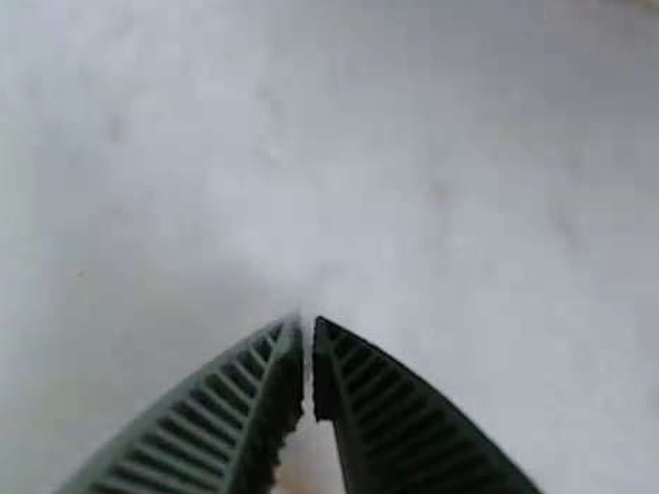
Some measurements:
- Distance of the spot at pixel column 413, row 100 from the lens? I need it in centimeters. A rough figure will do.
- 15 cm
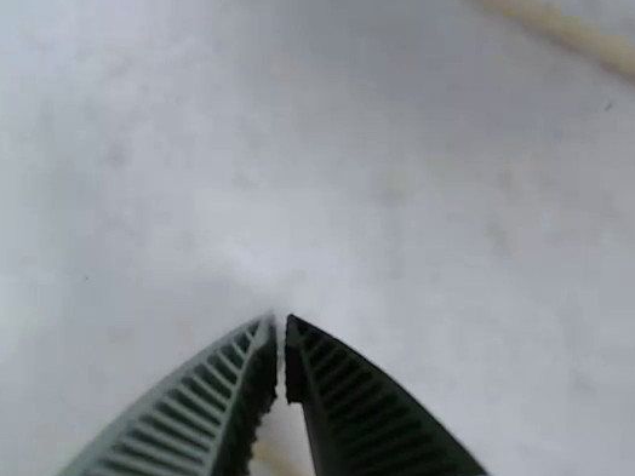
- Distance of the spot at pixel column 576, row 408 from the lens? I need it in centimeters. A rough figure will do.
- 13 cm
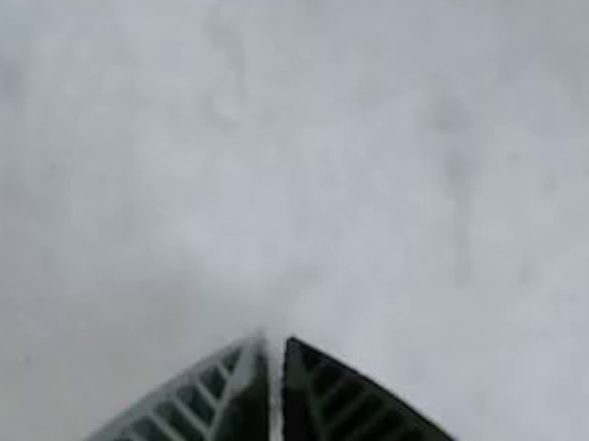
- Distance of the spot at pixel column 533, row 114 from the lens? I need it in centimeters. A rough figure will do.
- 14 cm
